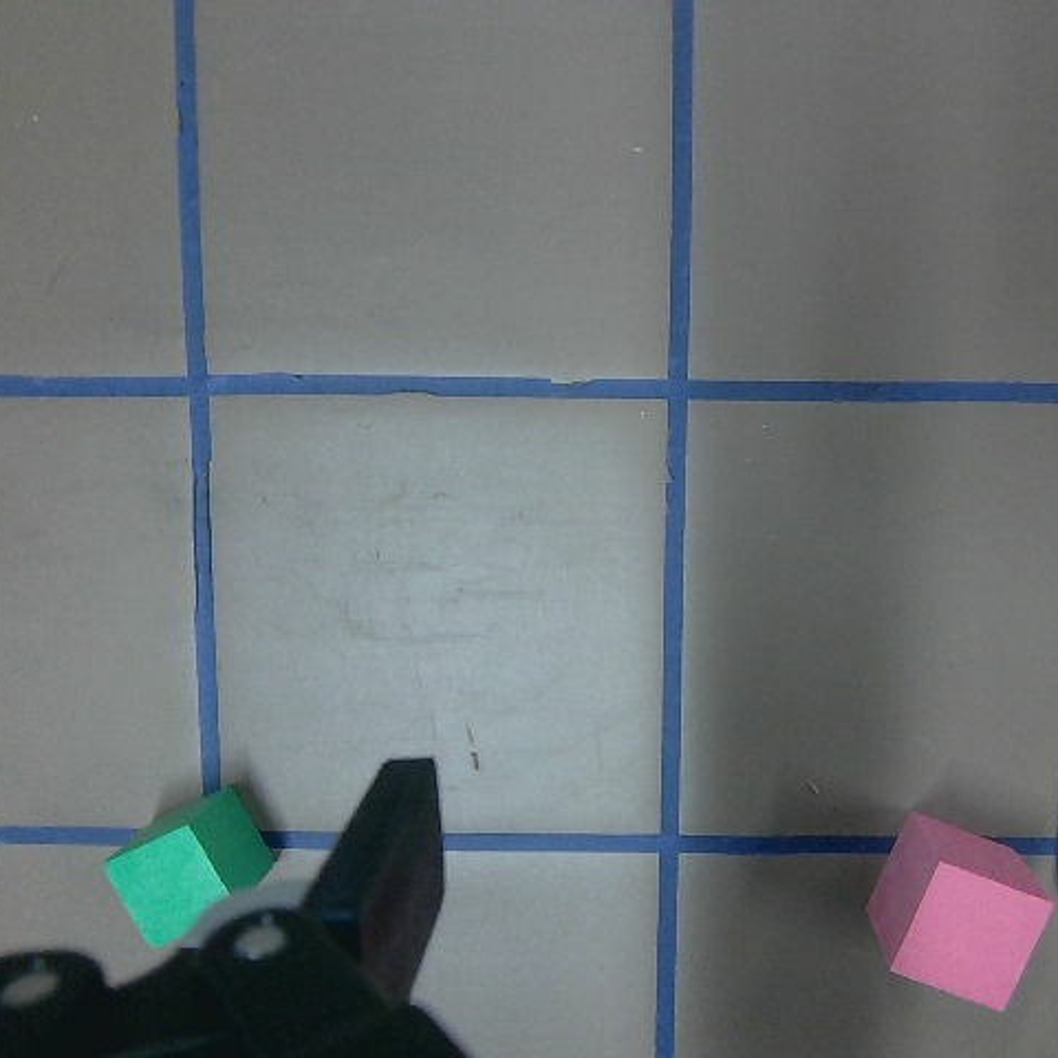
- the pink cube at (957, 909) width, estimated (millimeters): 79
